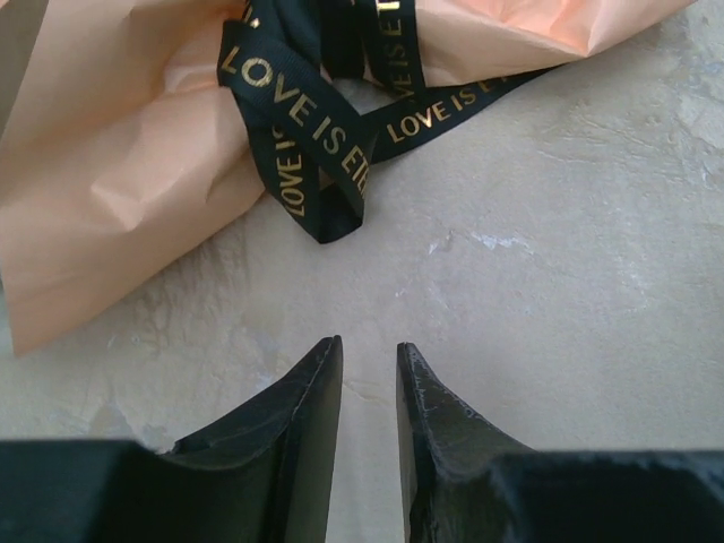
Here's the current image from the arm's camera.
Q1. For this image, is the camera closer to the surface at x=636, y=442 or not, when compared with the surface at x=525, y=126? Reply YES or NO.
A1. YES

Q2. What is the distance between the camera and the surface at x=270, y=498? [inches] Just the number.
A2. 2.7

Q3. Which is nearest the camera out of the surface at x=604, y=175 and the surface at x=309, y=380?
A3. surface at x=309, y=380

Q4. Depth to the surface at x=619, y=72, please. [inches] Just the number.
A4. 9.3

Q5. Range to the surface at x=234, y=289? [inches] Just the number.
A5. 9.8

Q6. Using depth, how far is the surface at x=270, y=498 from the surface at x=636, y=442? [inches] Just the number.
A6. 7.6

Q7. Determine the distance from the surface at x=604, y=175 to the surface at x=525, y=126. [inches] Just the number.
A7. 1.8

